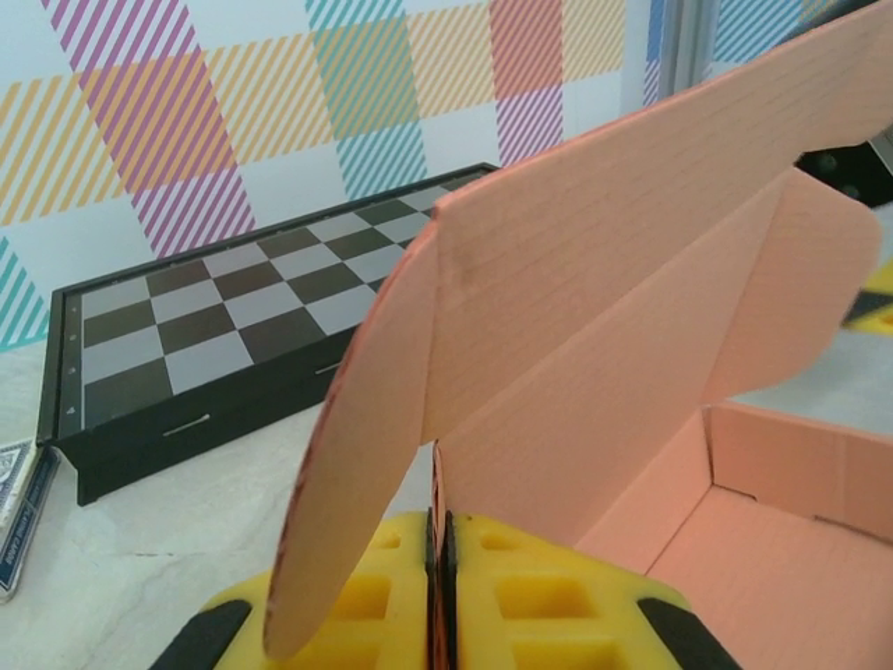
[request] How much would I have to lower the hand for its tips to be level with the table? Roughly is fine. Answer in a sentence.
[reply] The drop is 113 millimetres.
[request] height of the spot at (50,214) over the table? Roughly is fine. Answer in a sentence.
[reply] Its height is 79 millimetres.
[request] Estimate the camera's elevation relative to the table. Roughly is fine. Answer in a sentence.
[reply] The camera is at 193 millimetres.
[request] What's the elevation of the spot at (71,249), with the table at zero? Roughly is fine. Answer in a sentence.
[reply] It's 50 millimetres up.
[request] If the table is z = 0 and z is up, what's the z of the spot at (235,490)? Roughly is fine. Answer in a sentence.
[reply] It's 0 millimetres up.
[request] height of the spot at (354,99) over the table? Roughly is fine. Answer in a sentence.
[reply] It's 109 millimetres up.
